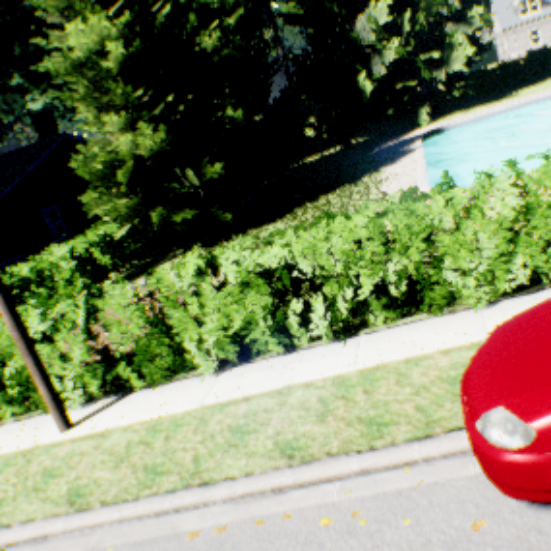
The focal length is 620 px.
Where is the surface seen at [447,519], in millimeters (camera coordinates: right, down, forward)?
(1439, 2012, 5003)

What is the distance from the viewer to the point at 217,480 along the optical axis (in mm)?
6703

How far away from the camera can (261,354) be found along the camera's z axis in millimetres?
9703

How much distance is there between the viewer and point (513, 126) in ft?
111

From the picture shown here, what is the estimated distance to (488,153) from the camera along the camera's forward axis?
32.9 m

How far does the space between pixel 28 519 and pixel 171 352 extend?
321 centimetres

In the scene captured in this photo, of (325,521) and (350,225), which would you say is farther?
(350,225)

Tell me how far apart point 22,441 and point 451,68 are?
3360 cm

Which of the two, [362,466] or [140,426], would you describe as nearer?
[362,466]

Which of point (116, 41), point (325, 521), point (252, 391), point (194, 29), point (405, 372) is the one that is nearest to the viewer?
point (325, 521)

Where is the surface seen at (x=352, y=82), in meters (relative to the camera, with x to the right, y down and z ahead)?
(4.91, -11.90, 37.66)

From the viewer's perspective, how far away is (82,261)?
19.9 m

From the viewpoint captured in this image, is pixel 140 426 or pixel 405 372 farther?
pixel 140 426

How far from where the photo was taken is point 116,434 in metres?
8.84

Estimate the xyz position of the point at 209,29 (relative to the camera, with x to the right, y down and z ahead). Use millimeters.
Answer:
(-2833, -11147, 28451)

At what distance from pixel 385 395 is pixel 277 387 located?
1.81m

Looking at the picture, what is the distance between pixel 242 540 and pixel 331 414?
6.11ft

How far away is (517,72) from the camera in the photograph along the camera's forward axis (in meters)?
44.9

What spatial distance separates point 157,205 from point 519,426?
60.6 ft

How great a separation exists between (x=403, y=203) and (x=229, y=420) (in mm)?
3718

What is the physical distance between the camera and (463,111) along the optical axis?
39.5 metres

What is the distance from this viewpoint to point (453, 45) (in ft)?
117

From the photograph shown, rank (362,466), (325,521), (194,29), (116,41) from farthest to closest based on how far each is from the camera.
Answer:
1. (194,29)
2. (116,41)
3. (362,466)
4. (325,521)
